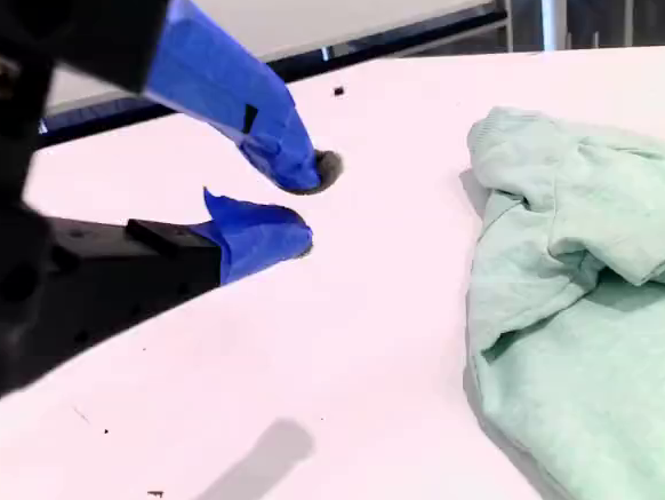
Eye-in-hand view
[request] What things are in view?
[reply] A black gripper with blue-covered tips, a pale green fabric item and a white table.
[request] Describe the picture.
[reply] A black gripper with blue-wrapped fingertips is over a white surface, with a crumpled pale green piece of fabric to the right.
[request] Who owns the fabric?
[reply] Can't tell from the photo.
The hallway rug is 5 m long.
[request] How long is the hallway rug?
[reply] 5 m
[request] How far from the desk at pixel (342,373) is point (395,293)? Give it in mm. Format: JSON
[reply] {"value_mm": 53}
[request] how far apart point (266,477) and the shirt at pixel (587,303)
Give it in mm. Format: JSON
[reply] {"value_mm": 127}
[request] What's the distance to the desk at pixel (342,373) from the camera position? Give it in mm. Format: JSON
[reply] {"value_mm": 177}
